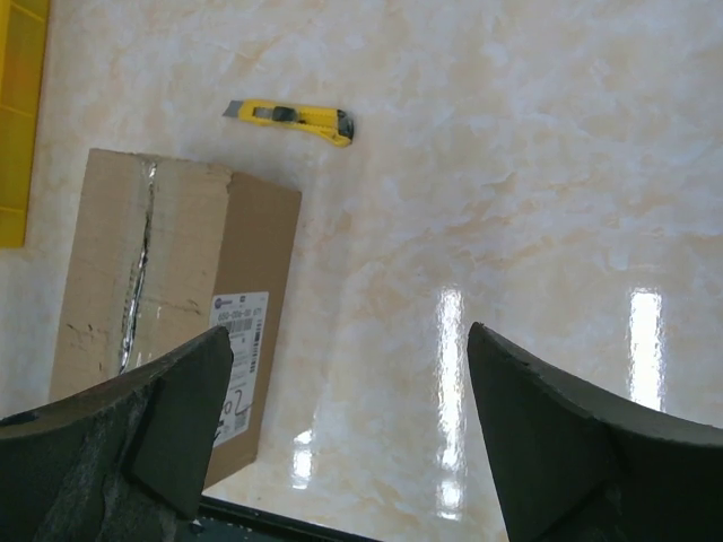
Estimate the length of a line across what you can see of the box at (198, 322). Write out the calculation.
True size ≈ 19.2 cm
Edges: (64, 300), (275, 336)
Size in the image = √((275 - 64)² + (336 - 300)²) = 214 px
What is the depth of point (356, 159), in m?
0.401
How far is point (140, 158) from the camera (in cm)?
36.3
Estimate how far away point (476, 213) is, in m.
0.359
